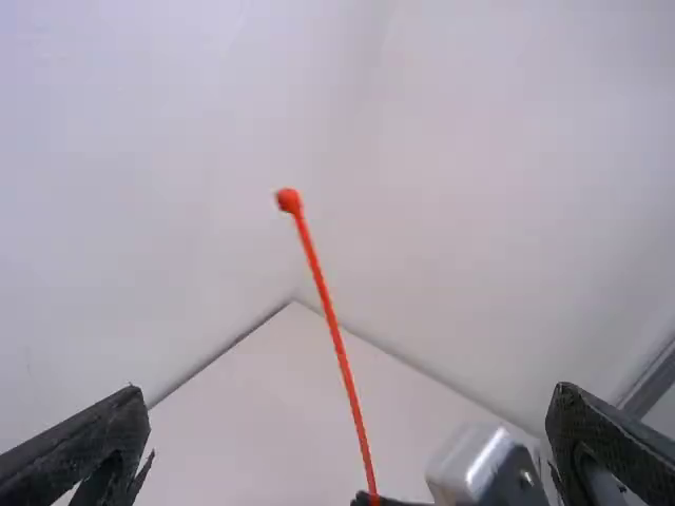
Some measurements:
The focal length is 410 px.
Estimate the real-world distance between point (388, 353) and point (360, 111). Taking depth into account, point (388, 353) and point (360, 111) are 23.5 inches apart.
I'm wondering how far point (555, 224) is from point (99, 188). A string stretched from point (99, 188) to point (555, 224) would measure 31.4 inches.
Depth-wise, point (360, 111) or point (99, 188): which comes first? Of point (360, 111) and point (99, 188), the camera is closer to point (99, 188).
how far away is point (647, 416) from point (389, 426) The direct distance between point (389, 426) and point (647, 416) works out to 20.9 inches.
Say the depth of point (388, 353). Point (388, 353) is at a depth of 41.8 inches.
